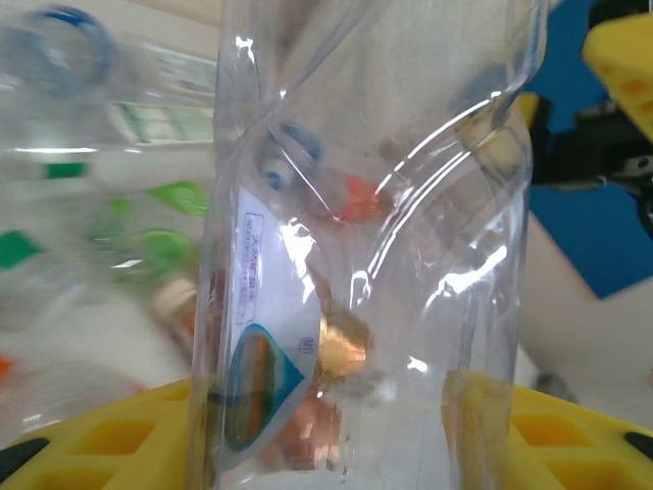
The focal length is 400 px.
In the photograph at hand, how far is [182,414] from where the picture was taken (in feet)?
0.236

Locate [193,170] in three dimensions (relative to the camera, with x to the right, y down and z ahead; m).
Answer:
(-0.116, -0.064, 0.347)

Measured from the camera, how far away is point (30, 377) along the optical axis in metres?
0.224

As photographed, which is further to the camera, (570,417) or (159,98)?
(159,98)

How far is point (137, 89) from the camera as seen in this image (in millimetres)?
347

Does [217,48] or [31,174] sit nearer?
[31,174]

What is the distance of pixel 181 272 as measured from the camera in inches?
11.50

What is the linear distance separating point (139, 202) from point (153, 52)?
194 mm

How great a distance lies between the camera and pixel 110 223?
0.813 ft

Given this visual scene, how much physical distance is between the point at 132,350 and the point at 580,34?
708 millimetres

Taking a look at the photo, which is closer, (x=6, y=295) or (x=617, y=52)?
(x=617, y=52)

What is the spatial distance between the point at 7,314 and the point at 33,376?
0.038m

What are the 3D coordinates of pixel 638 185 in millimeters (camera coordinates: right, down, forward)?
(200, -38, 255)

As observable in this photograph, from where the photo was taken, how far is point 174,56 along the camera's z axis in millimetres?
396

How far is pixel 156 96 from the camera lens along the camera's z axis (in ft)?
1.144

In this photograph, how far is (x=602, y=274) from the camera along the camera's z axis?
0.623m

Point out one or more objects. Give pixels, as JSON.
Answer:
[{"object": "clear bottle", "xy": [388, 256]}]

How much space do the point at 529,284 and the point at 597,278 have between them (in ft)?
0.329
